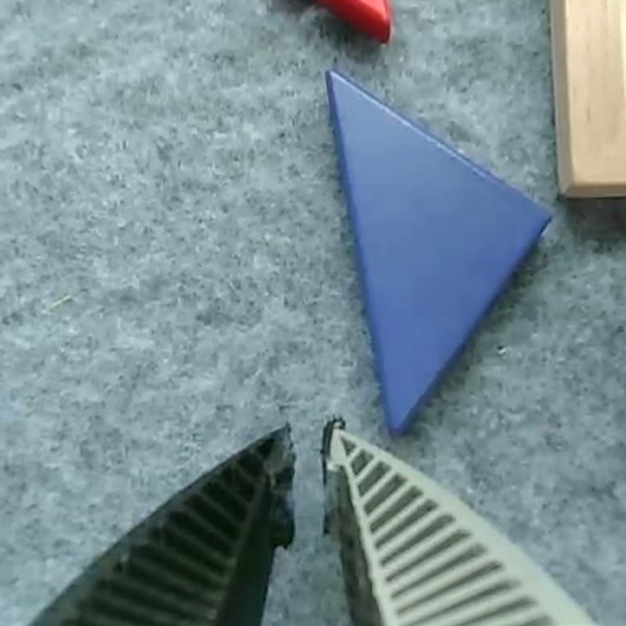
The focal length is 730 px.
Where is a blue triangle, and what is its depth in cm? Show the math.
Position in the image: (447, 233)
Endpoints: (357, 253), (547, 219)
Size in the image = √((547 - 357)² + (253 - 219)²) = 193 px
Physical size ≈ 3.3 cm
Distance from the camera = focal length · physical size / size in the image = 730 · 3.3 / 193 = 12.5 cm
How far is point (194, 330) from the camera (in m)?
0.136
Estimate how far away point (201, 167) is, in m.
0.138
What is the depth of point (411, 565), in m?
0.091
